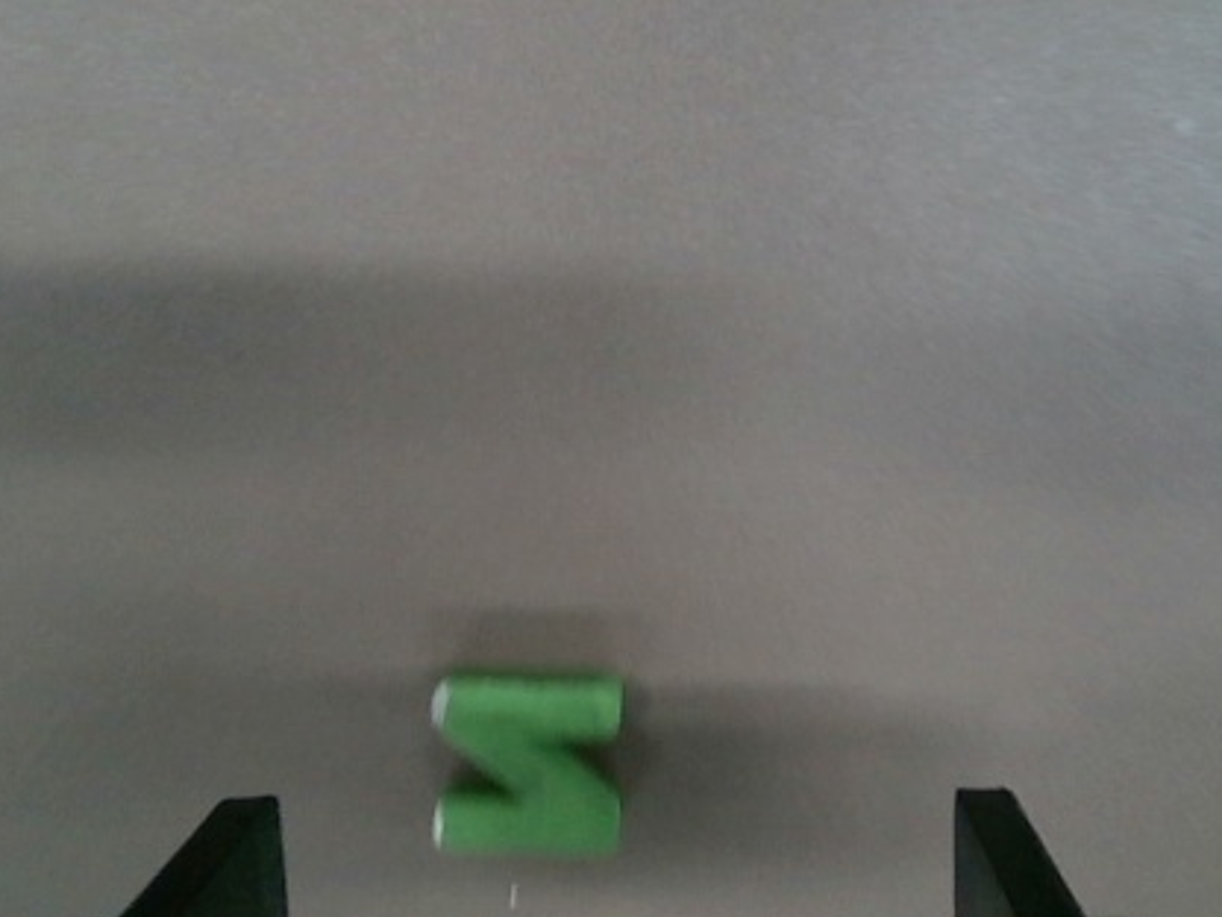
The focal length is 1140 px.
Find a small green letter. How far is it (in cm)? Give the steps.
Position in the image: (527, 765)
Opposite edges: (524, 855), (529, 673)
Size in the image = √((529 - 524)² + (855 - 673)²) = 182 px
Real size ≈ 3.1 cm
Depth = focal length × real size / size in the image = 1140 × 3.1 / 182 = 19.4 cm
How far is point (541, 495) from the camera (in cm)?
18.9
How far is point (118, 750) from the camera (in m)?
0.20
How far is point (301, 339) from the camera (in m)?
0.19
